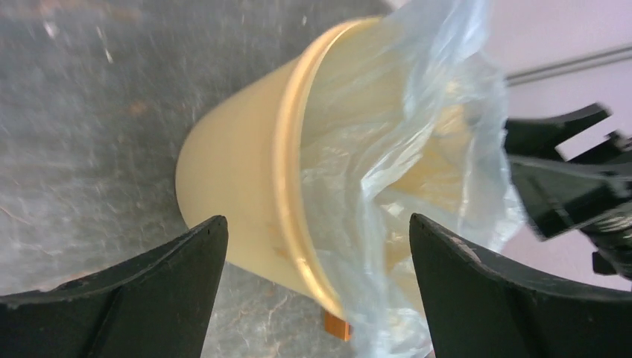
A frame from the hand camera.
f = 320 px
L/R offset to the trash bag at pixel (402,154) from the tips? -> Right by 5.9 cm.
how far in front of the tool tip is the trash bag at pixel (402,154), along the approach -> About 7.6 cm.
